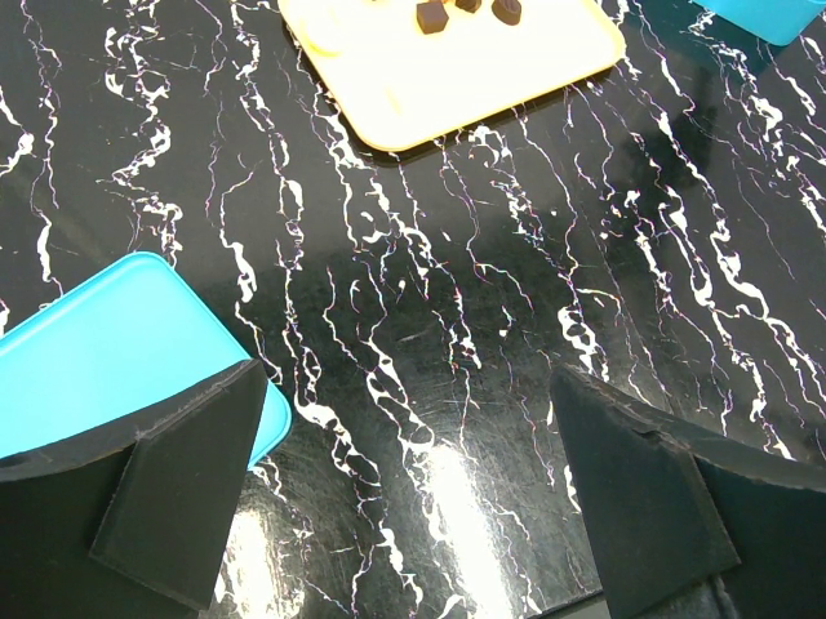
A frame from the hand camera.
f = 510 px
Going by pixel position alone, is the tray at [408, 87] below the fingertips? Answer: No.
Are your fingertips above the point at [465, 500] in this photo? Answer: Yes.
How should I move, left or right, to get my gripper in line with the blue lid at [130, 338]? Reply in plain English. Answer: Going by the photo, left.
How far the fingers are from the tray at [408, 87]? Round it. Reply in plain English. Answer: Roughly 40 centimeters.
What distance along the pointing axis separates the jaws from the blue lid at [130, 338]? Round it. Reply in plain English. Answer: 14 centimeters or so.
